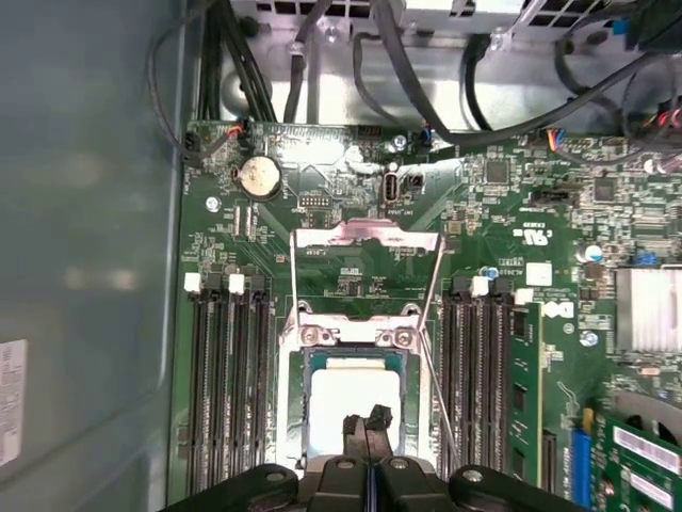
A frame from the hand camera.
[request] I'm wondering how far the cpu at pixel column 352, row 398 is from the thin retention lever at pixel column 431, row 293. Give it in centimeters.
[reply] 6 centimeters.
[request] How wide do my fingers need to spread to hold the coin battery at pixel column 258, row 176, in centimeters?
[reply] 2 centimeters.
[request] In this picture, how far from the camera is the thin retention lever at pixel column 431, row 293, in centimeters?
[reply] 21 centimeters.
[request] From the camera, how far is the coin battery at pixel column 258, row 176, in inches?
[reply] 8 inches.
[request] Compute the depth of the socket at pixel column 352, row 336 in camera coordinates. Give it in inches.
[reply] 8 inches.
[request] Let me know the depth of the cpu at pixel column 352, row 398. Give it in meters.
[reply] 0.20 meters.
